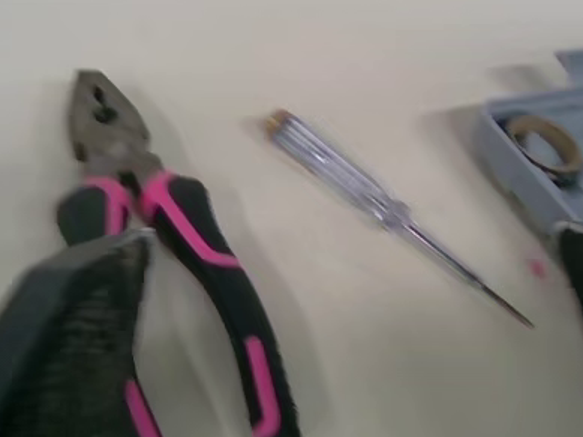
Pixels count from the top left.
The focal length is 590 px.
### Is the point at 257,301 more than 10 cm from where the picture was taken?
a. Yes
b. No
a

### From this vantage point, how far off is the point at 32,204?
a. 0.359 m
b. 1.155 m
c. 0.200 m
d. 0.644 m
c

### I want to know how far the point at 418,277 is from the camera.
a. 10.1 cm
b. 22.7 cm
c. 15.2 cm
b

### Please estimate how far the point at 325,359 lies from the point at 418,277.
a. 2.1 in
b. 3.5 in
a

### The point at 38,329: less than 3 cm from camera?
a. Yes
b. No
b

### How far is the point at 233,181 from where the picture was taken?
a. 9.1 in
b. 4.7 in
a

